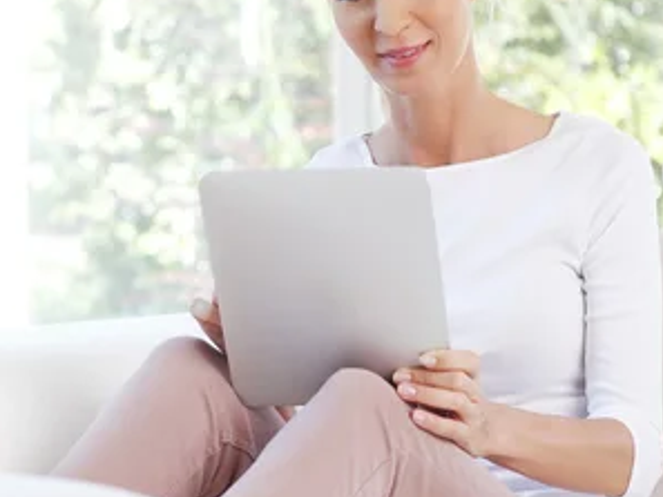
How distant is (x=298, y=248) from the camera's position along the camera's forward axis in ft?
6.39

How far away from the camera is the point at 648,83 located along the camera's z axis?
4.16 meters

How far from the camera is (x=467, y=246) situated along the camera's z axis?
2.31 meters

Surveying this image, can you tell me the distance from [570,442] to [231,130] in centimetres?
261

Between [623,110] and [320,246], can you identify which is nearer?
[320,246]

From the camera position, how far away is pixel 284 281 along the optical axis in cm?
196

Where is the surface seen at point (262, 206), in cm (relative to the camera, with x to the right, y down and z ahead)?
(-6, -4, 195)

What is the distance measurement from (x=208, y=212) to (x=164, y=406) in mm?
214

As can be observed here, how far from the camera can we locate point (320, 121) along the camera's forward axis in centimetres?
454

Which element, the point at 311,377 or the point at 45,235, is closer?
the point at 311,377

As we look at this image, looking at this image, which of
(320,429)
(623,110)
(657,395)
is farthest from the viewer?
(623,110)

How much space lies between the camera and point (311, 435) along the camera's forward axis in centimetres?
183

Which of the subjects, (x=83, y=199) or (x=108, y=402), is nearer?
(x=108, y=402)

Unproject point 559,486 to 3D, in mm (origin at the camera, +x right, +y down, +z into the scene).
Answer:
(234, 246, 2142)

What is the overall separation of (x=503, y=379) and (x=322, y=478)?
48cm

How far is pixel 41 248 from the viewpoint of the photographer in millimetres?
4819

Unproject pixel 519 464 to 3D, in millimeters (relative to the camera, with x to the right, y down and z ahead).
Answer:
(188, 217, 2080)

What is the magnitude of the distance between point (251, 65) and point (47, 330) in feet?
7.23

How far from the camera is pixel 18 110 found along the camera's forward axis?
15.8 feet

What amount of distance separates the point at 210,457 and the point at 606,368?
1.41 feet

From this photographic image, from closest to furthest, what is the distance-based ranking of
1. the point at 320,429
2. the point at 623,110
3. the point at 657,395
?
the point at 320,429
the point at 657,395
the point at 623,110

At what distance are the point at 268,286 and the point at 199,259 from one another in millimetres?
2765

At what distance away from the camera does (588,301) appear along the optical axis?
2.24 m
